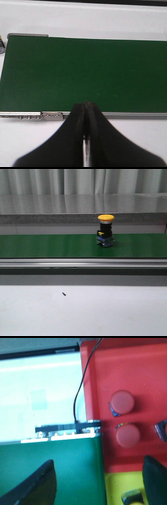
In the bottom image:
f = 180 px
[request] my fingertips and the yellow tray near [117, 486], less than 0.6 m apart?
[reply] yes
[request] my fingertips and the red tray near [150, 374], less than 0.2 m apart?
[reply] no
